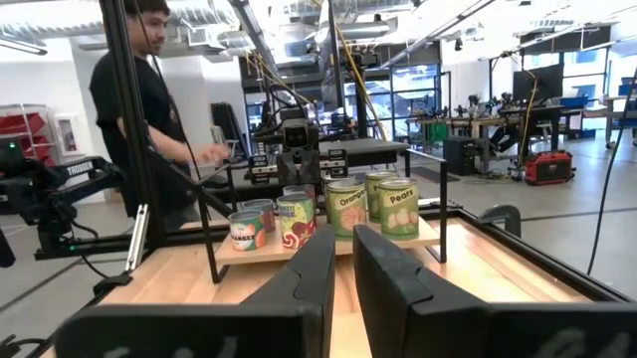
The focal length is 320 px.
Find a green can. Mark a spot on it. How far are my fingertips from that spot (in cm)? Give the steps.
Where the fingertips would meet: pixel (346, 236), depth ≈ 10.9 cm
Green can: pixel (399, 189), depth ≈ 54.7 cm
Ahead = object depth - fingertip depth = 54.7 - 10.9 = 43.8 cm
Right of the fingertips ≈ 13.2 cm
Down from the fingertips ≈ -0.5 cm
Distance = √(ahead² + right² + down²) = √(43.8² + 13.2² + (-0.5)²) = 45.7 cm
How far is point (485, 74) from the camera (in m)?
5.64
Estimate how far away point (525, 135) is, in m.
4.40
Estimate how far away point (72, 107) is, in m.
5.09
